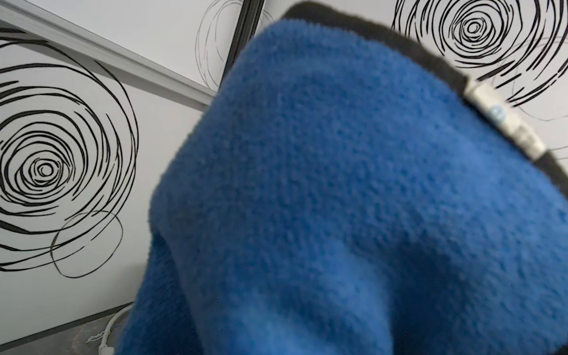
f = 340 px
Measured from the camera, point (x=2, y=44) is 46 cm away.
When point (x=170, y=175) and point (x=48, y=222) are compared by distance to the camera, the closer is point (x=170, y=175).
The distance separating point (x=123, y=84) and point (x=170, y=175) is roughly 59 cm.
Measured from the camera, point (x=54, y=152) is 55 cm away.
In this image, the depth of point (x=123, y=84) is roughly 60 cm.
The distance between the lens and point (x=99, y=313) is 69 cm.
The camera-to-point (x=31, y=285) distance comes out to 57 cm.
